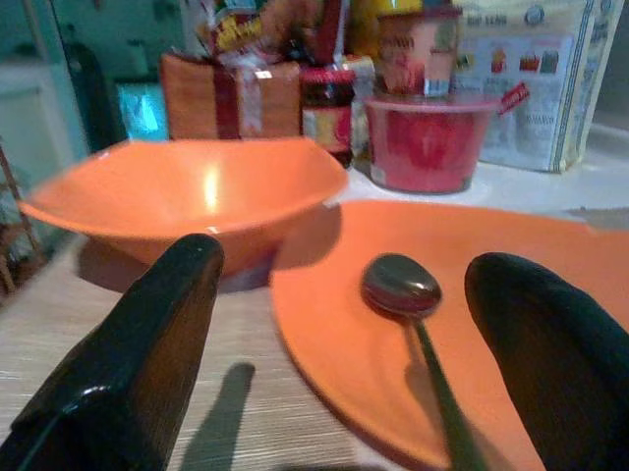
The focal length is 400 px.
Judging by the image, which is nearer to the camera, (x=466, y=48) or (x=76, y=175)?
(x=76, y=175)

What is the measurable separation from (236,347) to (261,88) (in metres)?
0.348

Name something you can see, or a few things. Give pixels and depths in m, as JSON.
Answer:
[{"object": "dark metal spoon", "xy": [417, 319], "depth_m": 0.197}]

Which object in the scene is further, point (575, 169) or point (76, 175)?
point (575, 169)

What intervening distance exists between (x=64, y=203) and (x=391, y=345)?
0.643 ft

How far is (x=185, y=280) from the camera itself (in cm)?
7.8

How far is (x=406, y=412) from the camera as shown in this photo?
0.143 m

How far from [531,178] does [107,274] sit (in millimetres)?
414

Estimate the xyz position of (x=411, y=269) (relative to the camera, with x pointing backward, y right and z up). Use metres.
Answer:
(-0.228, 0.053, -0.020)

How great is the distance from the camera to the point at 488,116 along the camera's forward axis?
0.359 m

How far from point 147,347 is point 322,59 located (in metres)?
0.456

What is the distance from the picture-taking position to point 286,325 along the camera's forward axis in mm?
186

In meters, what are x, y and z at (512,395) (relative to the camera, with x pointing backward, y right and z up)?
(-0.086, 0.042, -0.035)

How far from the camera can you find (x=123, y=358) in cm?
5.8

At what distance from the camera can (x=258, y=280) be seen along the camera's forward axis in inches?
9.58

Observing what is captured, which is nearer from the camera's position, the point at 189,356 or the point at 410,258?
the point at 189,356

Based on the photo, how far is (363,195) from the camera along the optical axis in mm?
391

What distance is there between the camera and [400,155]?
37.5cm
